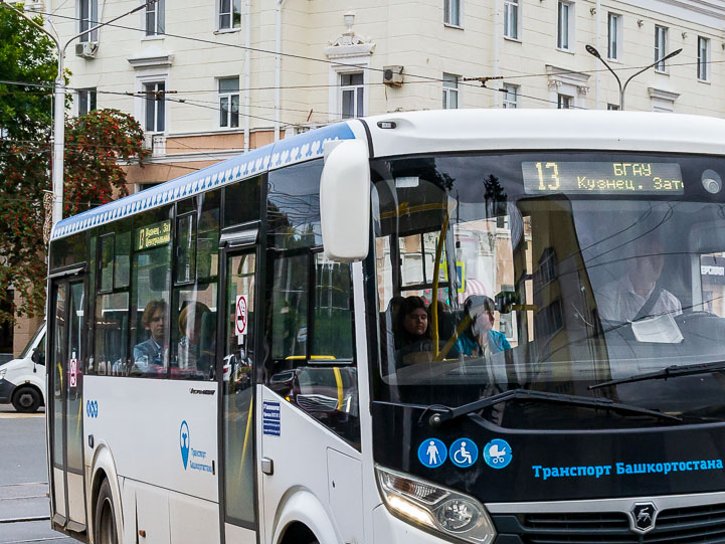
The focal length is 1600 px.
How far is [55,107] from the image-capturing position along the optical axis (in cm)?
3944

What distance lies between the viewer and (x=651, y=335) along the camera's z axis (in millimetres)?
6586

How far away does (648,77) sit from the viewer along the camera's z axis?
47605 mm

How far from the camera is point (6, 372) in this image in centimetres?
3448

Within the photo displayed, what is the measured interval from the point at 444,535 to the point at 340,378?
2.89ft

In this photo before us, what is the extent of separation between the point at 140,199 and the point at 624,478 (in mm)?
4846

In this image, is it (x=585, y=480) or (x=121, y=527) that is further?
(x=121, y=527)

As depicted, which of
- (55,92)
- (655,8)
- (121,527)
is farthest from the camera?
(655,8)

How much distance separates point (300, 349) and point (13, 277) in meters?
37.5

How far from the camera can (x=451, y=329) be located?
255 inches

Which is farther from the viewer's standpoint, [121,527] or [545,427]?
[121,527]

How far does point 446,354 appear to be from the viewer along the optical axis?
6464mm

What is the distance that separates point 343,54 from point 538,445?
36313 millimetres

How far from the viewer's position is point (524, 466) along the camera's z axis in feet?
20.6

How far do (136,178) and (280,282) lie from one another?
3856 centimetres

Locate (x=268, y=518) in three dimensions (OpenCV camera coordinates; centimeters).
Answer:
(-44, 116, 752)

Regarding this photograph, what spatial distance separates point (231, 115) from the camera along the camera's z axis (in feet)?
143

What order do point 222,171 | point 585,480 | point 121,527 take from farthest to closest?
point 121,527
point 222,171
point 585,480

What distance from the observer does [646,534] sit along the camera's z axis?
6.37 m

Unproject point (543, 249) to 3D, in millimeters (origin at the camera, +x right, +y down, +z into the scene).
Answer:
(754, -92, 6626)

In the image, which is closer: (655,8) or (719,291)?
(719,291)

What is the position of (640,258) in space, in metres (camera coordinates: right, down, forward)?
(1.17, -0.06, 6.70)

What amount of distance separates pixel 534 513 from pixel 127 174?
132 feet
